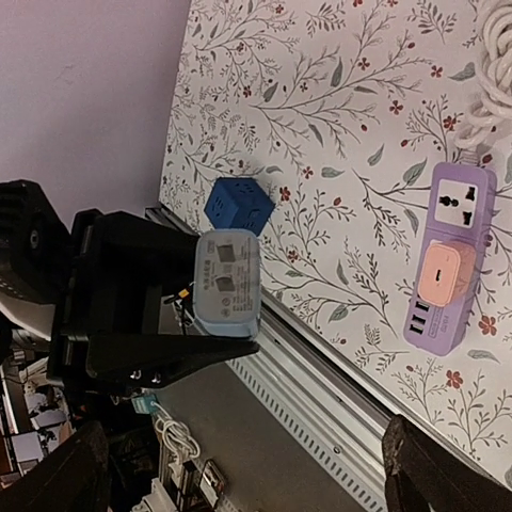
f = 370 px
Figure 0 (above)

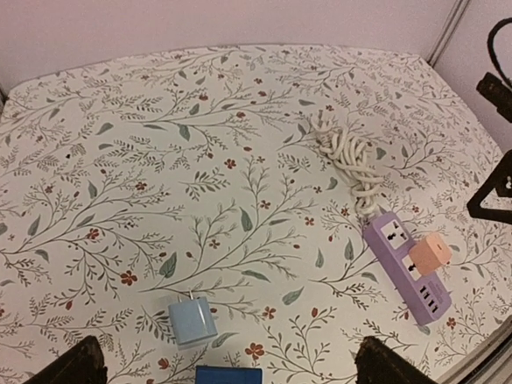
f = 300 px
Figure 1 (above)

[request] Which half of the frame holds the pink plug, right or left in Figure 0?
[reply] right
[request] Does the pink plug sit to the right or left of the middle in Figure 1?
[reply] right
